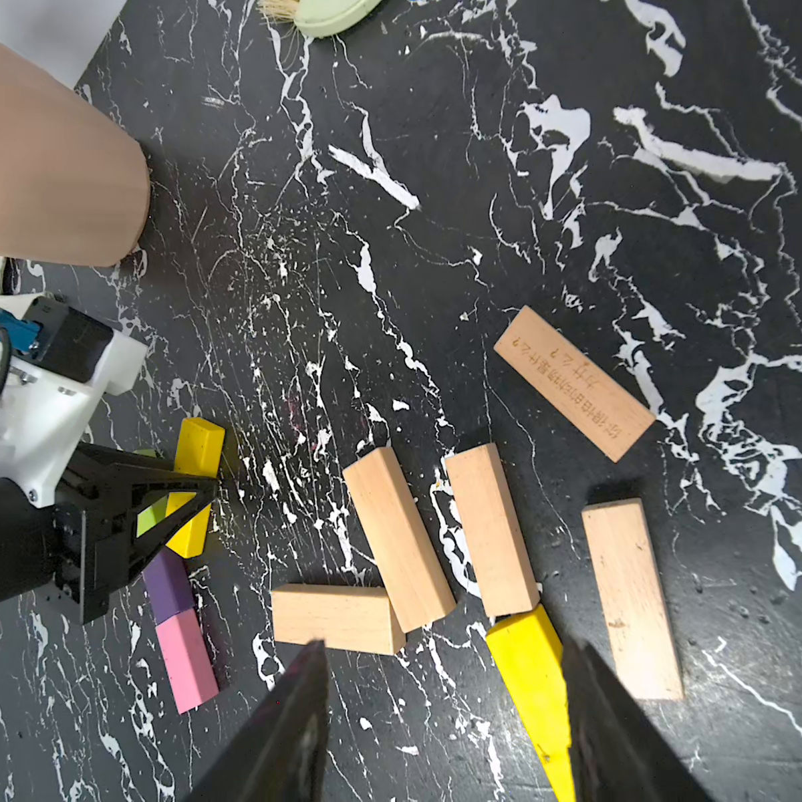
the yellow block near x=524, y=644 vs the purple block near x=168, y=583 nearer: The yellow block.
approx. length of the tan wood block near x=542, y=355: 7.5 cm.
nearer item, the pink block near x=194, y=686 vs the tan wood block near x=542, y=355: The tan wood block.
